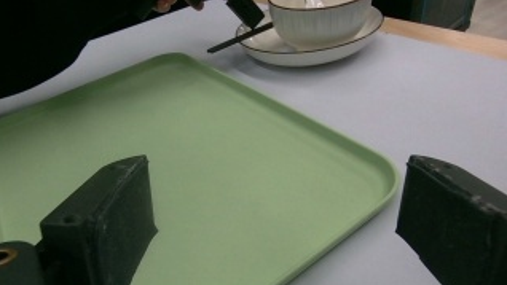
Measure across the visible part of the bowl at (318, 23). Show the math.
True span: about 10.0 cm
Edges: (273, 23), (364, 23)
Span in pixels = 364 - 273 = 91 px
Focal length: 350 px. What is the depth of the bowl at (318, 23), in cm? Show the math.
Distance from the camera = focal length * true span / span in pixels = 350 * 10.0 / 91 = 38.5 cm
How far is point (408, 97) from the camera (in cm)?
33.1
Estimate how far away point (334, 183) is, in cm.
25.6
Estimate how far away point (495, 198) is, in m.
0.08
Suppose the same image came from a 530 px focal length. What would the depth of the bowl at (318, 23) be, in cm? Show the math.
Distance from the camera = focal length * true span / span in pixels = 530 * 10.0 / 91 = 58.2 cm
